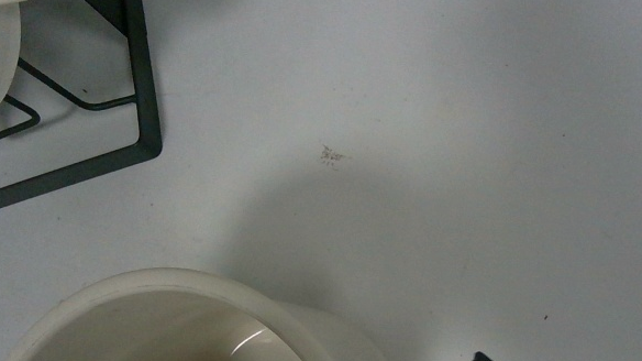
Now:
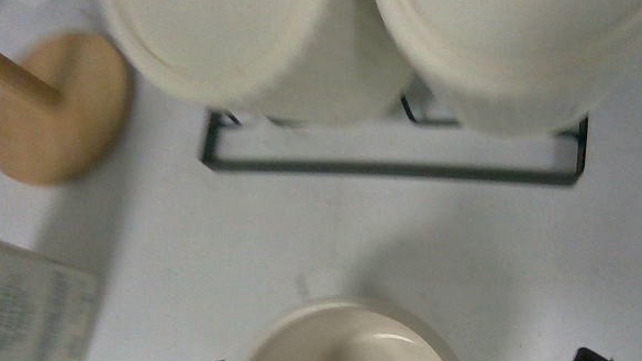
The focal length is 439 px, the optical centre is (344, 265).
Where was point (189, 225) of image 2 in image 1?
out of view
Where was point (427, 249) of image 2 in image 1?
[35, 285]
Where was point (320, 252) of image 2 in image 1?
out of view
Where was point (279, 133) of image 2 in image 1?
out of view
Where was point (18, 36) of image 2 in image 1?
out of view
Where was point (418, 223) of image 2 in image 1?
[22, 261]
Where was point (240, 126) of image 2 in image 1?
out of view
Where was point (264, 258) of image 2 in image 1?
out of view
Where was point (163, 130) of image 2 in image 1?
out of view
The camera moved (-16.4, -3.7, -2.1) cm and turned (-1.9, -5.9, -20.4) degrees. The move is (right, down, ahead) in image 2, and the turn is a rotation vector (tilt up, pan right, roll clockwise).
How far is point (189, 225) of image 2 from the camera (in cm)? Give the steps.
Same point in image 1: out of view, so can't triangulate
Estimated depth ≈ 28.6 cm
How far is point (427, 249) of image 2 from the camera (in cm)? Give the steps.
Same point in image 1: (35, 285)
Lens distortion: small
Without the rotation = (35, 285) rotated by (1.9, 5.9, 20.4) degrees = (111, 175)
Disparity in x = 111 - 427 = -316 px
Pixels from centre = 111 - 344 = -233 px
Depth = (focal length × move right - pixels from centre × move ahead) / disparity = (439 × (-16.4) - (-233) × (-2.1)) / (-316) = (-7199.6 - 489.3) / (-316) = -7688.9 / (-316) = 24.3 cm
